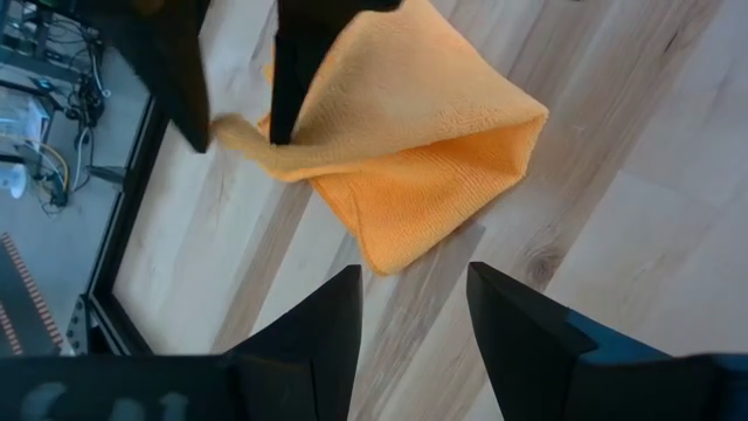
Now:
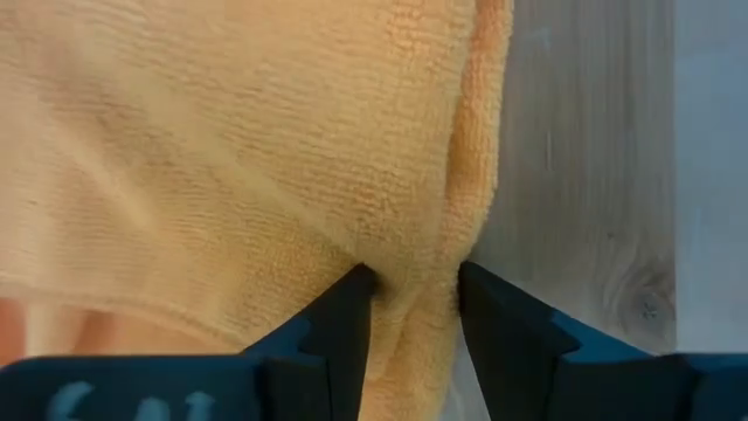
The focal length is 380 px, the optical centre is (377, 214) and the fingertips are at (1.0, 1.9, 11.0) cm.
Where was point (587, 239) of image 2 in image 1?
[538, 224]
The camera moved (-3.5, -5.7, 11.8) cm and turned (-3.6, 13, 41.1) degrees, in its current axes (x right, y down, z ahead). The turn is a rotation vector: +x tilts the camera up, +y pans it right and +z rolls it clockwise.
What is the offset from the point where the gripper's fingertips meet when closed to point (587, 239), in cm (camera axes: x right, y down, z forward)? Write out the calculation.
In image 1: (538, 224)
Lens distortion: small
Without the rotation = (538, 224) rotated by (3.6, -13, -41.1) degrees = (413, 128)
Disparity in x = 413 - 587 = -174 px
Pixels from centre = 413 - 377 = 36 px
Depth = (focal length * move right - pixels from centre * move ahead) / disparity = (380 * (-3.5) - 36 * 11.8) / (-174) = (-1330 - 424.8) / (-174) = -1754.8 / (-174) = 10.1 cm
Right of the camera = (x - centre x) * depth / focal length = (587 - 377) * 10.1 / 380 = 5.6 cm
Down from the camera = (y - centre y) * depth / focal length = (239 - 214) * 10.1 / 380 = 0.7 cm
From the fingertips = (right, down, depth) - fingertips = (5.6, 0.7, 10.1) - (1.0, 1.9, 11.0) = (4.6, -1.2, -0.9) cm
Between the fingers? maybe
